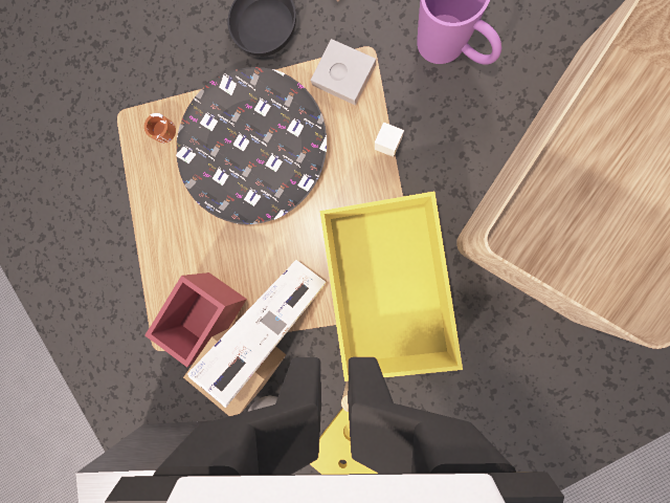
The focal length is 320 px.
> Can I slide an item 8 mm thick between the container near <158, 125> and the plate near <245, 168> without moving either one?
yes
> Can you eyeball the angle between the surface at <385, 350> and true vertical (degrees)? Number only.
90
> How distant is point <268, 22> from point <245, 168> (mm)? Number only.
212
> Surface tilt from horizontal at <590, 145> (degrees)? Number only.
0
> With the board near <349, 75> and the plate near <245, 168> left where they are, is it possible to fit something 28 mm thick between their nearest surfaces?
no
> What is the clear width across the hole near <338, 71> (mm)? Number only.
24
